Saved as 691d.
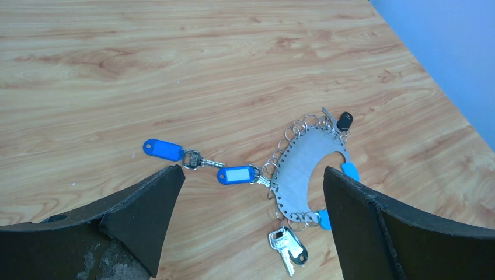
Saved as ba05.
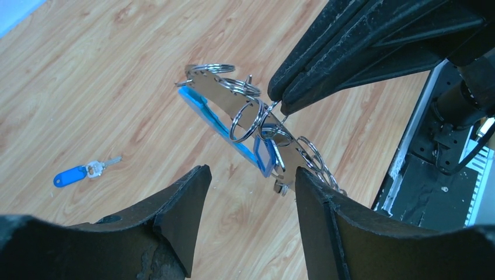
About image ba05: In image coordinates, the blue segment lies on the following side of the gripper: left.
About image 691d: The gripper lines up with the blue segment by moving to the left.
